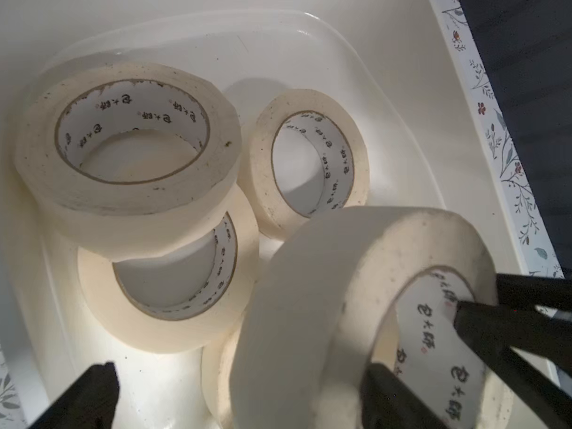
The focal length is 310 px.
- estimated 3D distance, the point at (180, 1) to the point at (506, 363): 265 mm
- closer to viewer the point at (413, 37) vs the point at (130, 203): The point at (130, 203)
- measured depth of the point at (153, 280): 215 mm
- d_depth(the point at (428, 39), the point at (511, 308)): 140 mm
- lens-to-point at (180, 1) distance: 213 mm
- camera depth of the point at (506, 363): 143 mm
